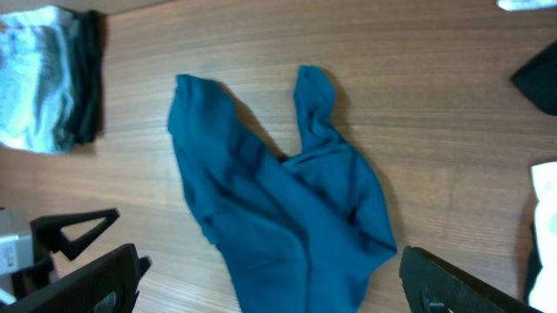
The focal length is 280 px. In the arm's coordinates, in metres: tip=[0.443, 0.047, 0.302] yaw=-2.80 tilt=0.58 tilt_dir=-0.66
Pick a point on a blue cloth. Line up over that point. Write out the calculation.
Blue cloth: pixel (291, 214)
Going straight down, the gripper lands at: (349, 193)
Error right in the picture ≈ -0.077 m
Error up in the picture ≈ -0.030 m
Picture right, in the arm's axes = (cos(yaw), sin(yaw)) = (cos(-2.80), sin(-2.80)) = (-0.942, -0.335)
Picture up, in the arm's axes = (-sin(yaw), cos(yaw)) = (0.335, -0.942)
Move = error right × picture right + error up × picture up = -0.077 × (-0.942, -0.335) + (-0.030) × (0.335, -0.942) = (0.062, 0.054) m
New position = tip + move = (0.443, 0.047) + (0.062, 0.054) = (0.505, 0.101) m
Length of the move = √(0.062² + 0.054²) = 0.082 m
Lined up before the move (within 0.02 m)? 0.082 ≥ 0.02, so no
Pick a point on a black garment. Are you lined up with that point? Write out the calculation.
Black garment: pixel (534, 78)
Going straight down, the gripper lands at: (349, 193)
Error right in the picture ≈ 0.201 m
Error up in the picture ≈ 0.133 m
Picture right, in the arm's axes = (cos(yaw), sin(yaw)) = (cos(-2.80), sin(-2.80)) = (-0.942, -0.335)
Picture up, in the arm's axes = (-sin(yaw), cos(yaw)) = (0.335, -0.942)
Move = error right × picture right + error up × picture up = 0.201 × (-0.942, -0.335) + 0.133 × (0.335, -0.942) = (-0.145, -0.193) m
New position = tip + move = (0.443, 0.047) + (-0.145, -0.193) = (0.298, -0.146) m
Length of the move = √((-0.145)² + (-0.193)²) = 0.241 m
Lined up (within 0.02 m)? 0.241 ≥ 0.02, so no
